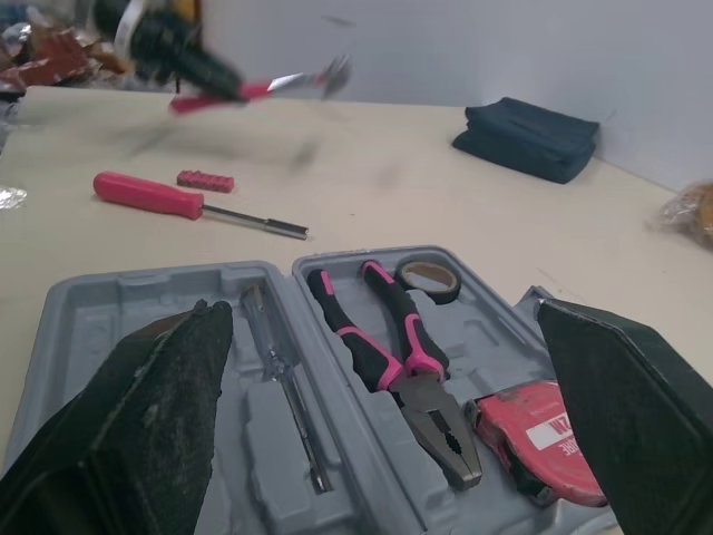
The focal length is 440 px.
Looking through the camera, the spot at pixel <414, 299> is about 0.263 m away.
The vector from the spot at pixel <562, 305> to the spot at pixel <485, 319> has a length of 0.179 m.
The direct distance between the spot at pixel <414, 299> and the spot at pixel <31, 404> works out to 0.187 m.
Looking at the spot at pixel <562, 305> and the spot at pixel <485, 319>, what sits nearer the lens is the spot at pixel <562, 305>.
The extra depth of the spot at pixel <393, 287> over the spot at pixel <374, 487> is 0.108 m.
Looking through the camera, the spot at pixel <31, 404> is about 0.167 m away.
The distance separating the spot at pixel <549, 317> and the spot at pixel <393, 287> is roughly 0.169 m.
From the look of it, the spot at pixel <549, 317> is 0.096 m from the camera.
